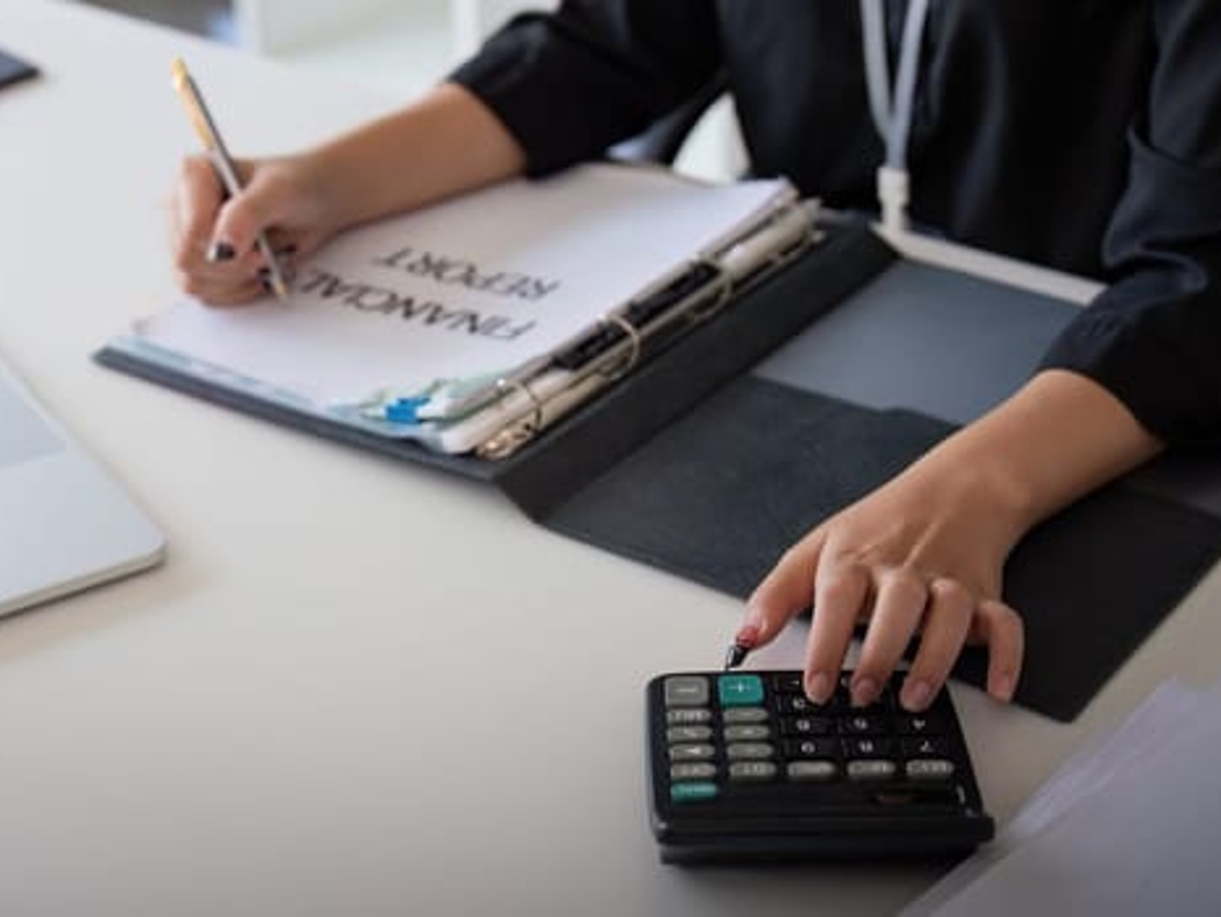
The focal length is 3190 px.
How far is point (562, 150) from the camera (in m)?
1.528
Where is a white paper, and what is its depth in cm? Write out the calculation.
Location: (467, 281)
Opposite edges: (179, 365), (787, 187)
Apparent span = sqrt((787 - 179)^2 + (365 - 187)^2) = 634 px
Real span: about 28.0 cm
Distance = focal length * real span / apparent span = 3190 * 28.0 / 634 = 140.9 cm
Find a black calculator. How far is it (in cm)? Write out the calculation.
Location: (805, 774)
Opposite edges: (648, 753), (981, 795)
Apparent span = sqrt((981 - 648)^2 + (795 - 753)^2) = 336 px
Real span: about 11.6 cm
Distance = focal length * real span / apparent span = 3190 * 11.6 / 336 = 110.1 cm
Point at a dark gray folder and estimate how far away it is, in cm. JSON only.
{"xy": [855, 425], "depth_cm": 130.9}
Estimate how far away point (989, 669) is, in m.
1.161
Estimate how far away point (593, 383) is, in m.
1.327
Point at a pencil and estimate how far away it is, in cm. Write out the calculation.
Location: (221, 163)
Opposite edges: (174, 58), (286, 297)
Apparent span = sqrt((286 - 174)^2 + (297 - 58)^2) = 264 px
Real span: about 11.7 cm
Distance = focal length * real span / apparent span = 3190 * 11.7 / 264 = 141.4 cm
